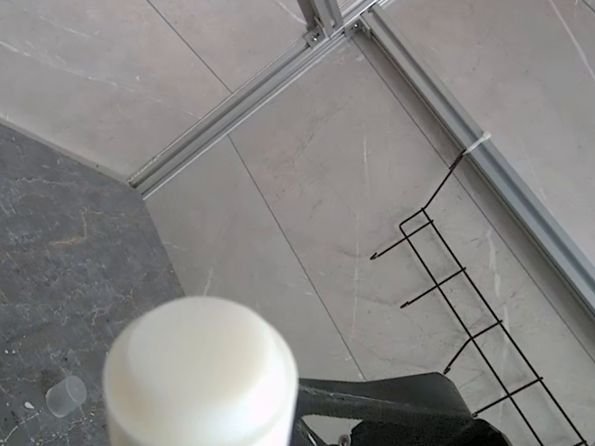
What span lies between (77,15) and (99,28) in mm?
36

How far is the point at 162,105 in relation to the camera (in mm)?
761

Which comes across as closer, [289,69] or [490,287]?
[490,287]

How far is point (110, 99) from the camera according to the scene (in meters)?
0.681

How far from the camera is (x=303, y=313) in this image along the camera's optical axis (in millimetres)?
782

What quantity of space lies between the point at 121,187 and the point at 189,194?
13.4 centimetres

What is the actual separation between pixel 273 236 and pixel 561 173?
0.399 meters

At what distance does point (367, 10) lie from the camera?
32.34 inches

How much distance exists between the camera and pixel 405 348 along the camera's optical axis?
735mm

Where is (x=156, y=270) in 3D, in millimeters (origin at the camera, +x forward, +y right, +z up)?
(725, -221, -68)

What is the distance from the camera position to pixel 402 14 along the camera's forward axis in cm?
82.9

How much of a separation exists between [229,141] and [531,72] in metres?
0.456

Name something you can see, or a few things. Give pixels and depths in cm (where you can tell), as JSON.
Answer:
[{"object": "stick", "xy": [202, 407], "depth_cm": 5.0}, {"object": "small clear cap", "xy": [64, 398]}]

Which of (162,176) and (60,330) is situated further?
(162,176)

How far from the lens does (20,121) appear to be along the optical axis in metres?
0.608

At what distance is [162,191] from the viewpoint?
2.912 ft

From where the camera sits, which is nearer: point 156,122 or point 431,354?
point 431,354

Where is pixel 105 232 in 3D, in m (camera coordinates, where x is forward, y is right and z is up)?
(0.644, -0.271, -0.012)
